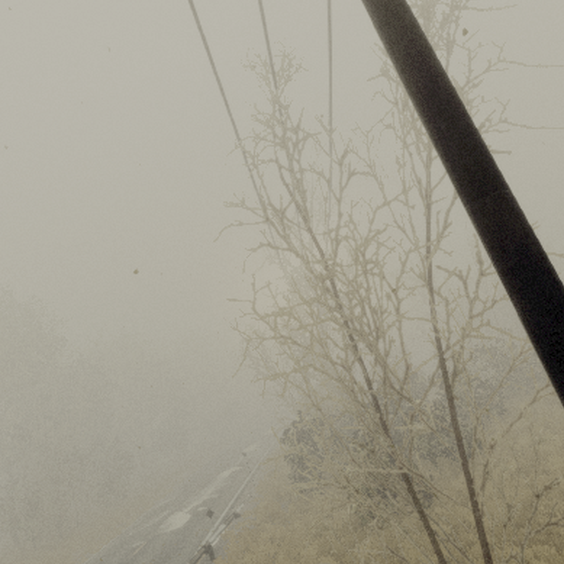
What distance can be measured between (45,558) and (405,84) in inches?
1209

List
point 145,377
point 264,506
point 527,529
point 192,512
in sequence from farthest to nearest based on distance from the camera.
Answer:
point 145,377
point 192,512
point 264,506
point 527,529

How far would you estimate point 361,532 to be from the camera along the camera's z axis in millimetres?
14960

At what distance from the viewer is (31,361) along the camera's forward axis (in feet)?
111

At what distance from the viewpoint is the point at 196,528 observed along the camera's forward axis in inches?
873

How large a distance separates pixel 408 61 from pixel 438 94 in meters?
0.31

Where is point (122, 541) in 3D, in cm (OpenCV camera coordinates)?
(-841, 1318, 2469)

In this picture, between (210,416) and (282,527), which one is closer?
(282,527)

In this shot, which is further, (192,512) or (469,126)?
(192,512)

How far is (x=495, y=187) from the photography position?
2.74 meters

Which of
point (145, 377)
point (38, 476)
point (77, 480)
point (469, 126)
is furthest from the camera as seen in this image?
point (145, 377)

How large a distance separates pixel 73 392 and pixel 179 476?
44.6 ft

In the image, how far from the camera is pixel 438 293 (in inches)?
378

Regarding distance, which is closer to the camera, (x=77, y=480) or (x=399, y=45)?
(x=399, y=45)

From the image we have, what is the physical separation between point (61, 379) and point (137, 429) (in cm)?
1140

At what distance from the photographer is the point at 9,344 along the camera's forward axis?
32.6 meters

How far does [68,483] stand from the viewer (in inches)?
1343
